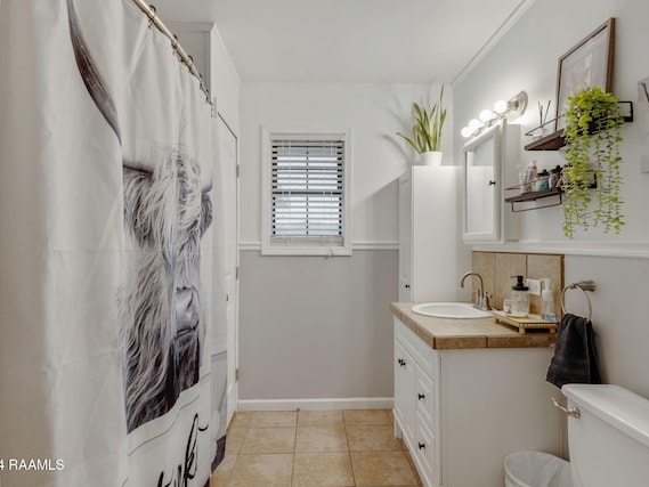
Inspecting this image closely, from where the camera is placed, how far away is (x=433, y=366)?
1593 millimetres

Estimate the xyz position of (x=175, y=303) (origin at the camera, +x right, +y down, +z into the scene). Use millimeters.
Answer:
(-552, 224, 1354)

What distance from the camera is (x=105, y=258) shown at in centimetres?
92

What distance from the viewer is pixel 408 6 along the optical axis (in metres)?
1.90

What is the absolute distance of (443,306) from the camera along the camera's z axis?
228 centimetres

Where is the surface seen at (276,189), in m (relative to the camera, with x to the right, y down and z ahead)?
(-0.37, -0.41, 2.83)

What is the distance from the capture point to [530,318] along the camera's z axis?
1624 mm

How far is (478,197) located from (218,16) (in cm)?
180

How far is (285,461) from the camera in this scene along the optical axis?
2.15 metres

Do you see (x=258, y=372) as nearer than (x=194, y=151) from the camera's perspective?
No

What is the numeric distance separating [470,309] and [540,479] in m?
0.92

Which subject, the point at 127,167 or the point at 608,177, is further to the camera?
the point at 608,177

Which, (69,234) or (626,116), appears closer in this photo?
(69,234)

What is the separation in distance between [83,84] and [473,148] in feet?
6.73

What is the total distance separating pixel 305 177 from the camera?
9.29ft

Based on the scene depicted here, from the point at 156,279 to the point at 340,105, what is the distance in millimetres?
2098

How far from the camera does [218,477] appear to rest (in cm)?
202

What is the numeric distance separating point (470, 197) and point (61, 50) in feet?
6.95

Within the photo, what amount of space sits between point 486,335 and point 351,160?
169 cm

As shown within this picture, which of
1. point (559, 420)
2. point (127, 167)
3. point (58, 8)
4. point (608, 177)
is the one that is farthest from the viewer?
point (559, 420)

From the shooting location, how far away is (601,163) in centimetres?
134

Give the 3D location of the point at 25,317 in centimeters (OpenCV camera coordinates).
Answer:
(-61, 15, 75)

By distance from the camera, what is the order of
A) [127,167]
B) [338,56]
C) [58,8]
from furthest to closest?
[338,56] > [127,167] > [58,8]
